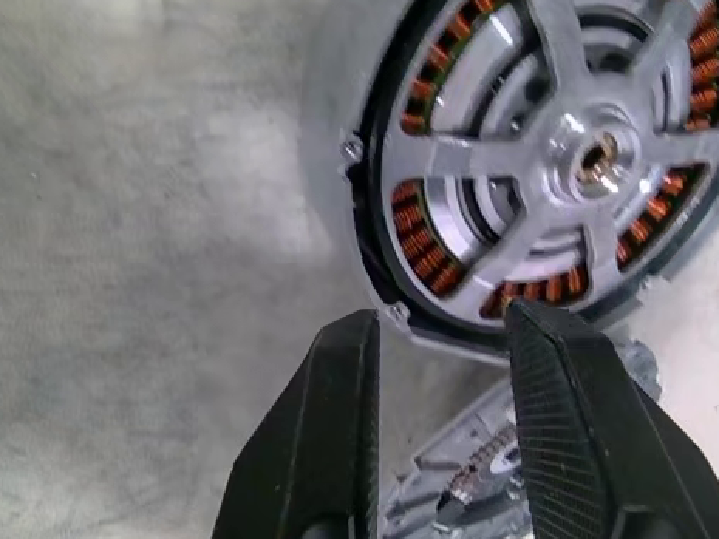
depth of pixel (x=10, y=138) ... 101 millimetres
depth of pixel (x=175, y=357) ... 130 millimetres
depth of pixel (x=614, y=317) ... 159 millimetres
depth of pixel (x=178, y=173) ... 114 millimetres
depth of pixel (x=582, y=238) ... 124 millimetres
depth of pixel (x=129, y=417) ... 131 millimetres
